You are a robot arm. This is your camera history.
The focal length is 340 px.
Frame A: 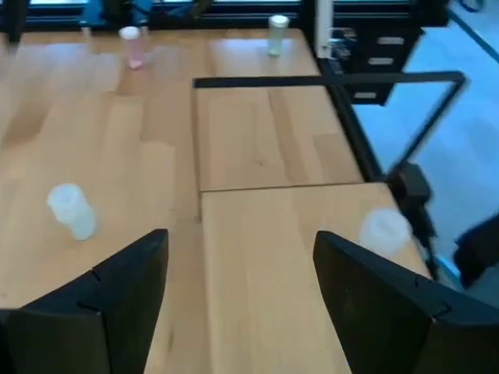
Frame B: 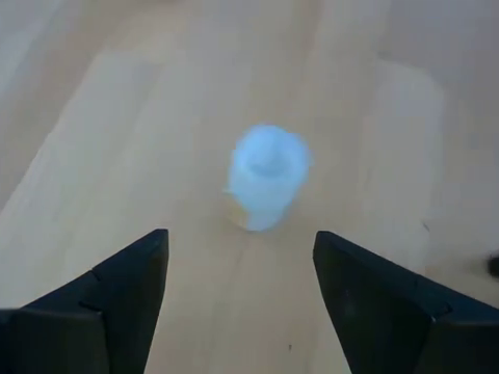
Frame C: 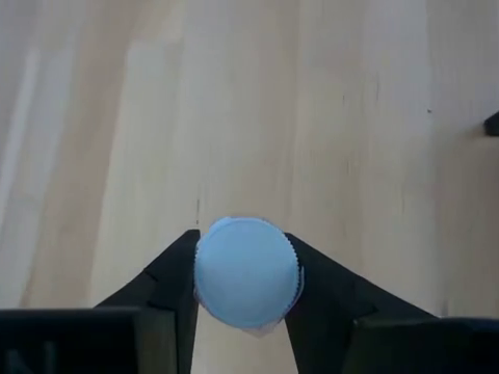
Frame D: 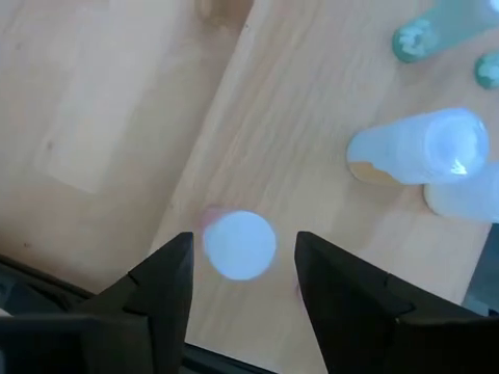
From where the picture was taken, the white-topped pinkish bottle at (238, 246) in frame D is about 13cm away.
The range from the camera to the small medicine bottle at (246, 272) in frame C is 8cm.
